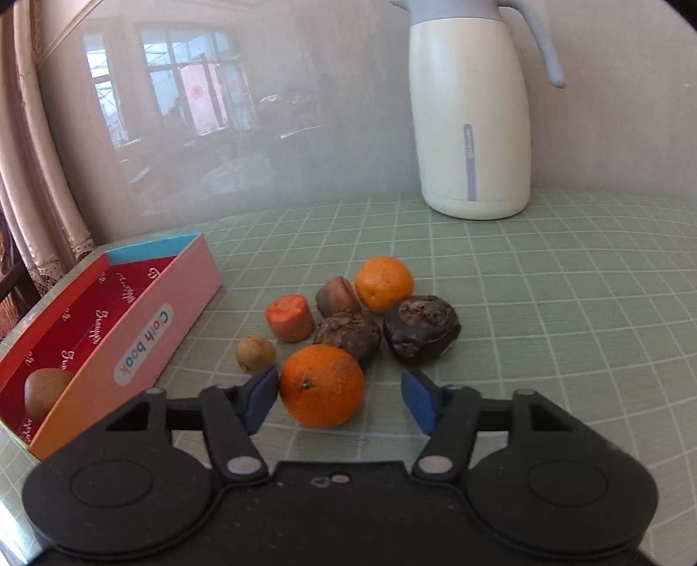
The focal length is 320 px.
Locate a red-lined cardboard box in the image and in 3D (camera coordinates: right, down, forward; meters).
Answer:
[143,322], at (-0.143, 0.019, 0.203)

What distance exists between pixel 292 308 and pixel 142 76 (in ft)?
1.75

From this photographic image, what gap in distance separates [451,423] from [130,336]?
0.21 meters

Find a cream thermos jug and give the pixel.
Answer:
[472, 121]

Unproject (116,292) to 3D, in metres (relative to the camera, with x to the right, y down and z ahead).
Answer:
(-0.281, -0.005, 0.335)

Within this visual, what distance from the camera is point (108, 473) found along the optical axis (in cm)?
4.4

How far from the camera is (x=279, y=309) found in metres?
0.22

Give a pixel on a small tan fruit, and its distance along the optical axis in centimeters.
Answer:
(255, 353), 18.8 centimeters

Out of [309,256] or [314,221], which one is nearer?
[309,256]

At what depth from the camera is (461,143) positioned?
0.27m

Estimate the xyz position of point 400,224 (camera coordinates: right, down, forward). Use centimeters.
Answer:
(6.3, -7.8, 34.0)

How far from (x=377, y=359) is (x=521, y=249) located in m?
0.17

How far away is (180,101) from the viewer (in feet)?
1.36

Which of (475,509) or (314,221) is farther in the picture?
(314,221)

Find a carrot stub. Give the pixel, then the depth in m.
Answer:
[289,317], 0.214 m

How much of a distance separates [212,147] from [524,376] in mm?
520

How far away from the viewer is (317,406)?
13.9 cm

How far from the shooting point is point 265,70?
0.37 m

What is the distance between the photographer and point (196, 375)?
8.45 inches

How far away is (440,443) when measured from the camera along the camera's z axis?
63 mm

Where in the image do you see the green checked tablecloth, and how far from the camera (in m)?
(566, 304), 0.193 m

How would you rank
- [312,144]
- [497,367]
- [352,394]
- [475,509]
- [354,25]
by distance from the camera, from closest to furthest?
[475,509]
[352,394]
[497,367]
[354,25]
[312,144]
